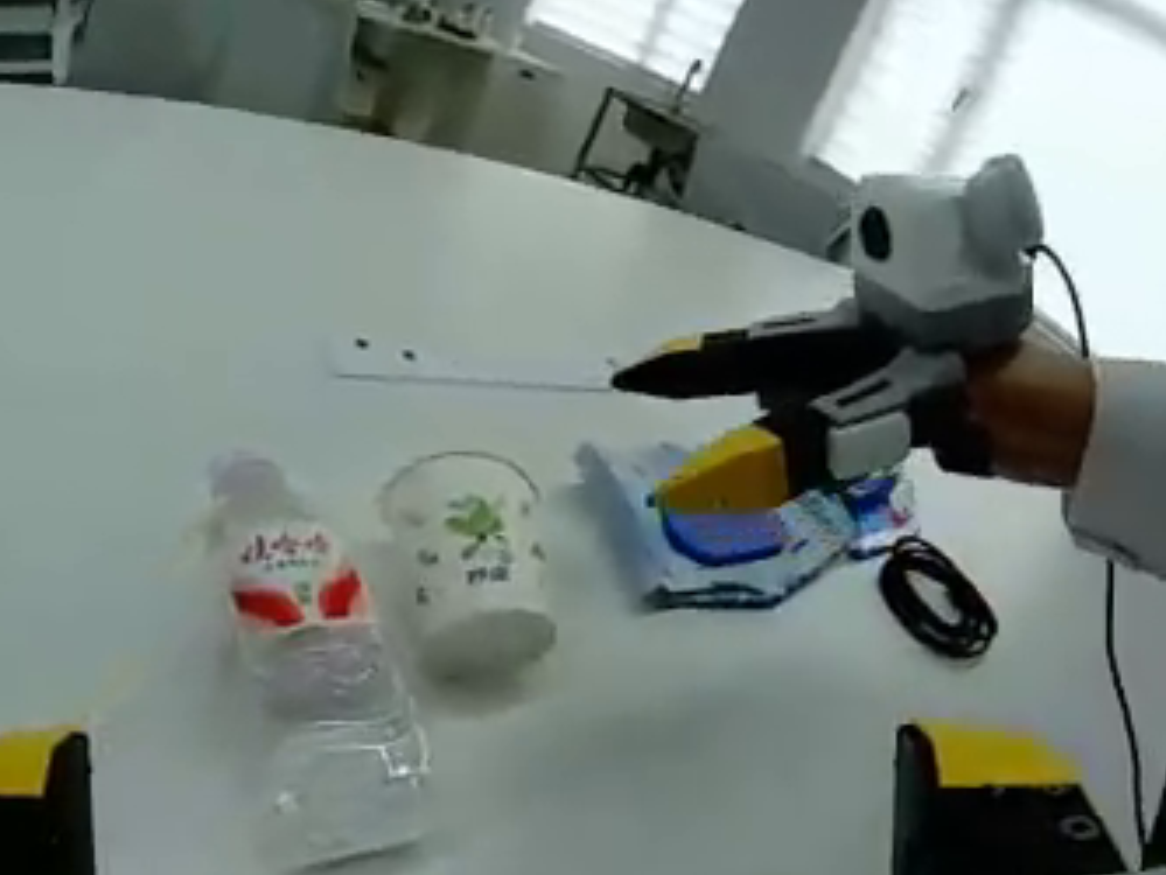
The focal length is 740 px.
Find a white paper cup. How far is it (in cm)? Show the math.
Pixel: (460, 509)
Edge pixels: (447, 452), (502, 672)
Apparent size = sqrt((502 - 447)^2 + (672 - 452)^2) = 227 px
Physical size: about 9.8 cm
Distance = focal length * physical size / apparent size = 740 * 9.8 / 227 = 31.9 cm
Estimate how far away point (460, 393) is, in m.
0.498
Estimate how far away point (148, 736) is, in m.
0.224
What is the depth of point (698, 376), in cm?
33.9
